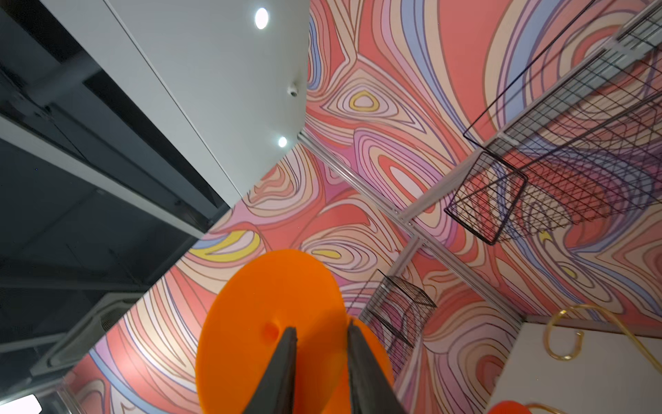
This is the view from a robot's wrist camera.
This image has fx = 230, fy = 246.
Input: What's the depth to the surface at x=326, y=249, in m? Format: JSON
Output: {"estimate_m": 0.804}
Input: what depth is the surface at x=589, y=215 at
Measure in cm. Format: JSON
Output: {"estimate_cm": 42.4}
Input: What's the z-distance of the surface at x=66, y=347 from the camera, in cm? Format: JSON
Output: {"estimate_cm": 216.7}
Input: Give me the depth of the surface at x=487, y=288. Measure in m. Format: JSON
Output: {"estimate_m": 0.766}
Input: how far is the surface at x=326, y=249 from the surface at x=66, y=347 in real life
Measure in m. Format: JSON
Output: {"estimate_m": 2.966}
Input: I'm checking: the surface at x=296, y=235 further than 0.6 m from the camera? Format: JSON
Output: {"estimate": true}
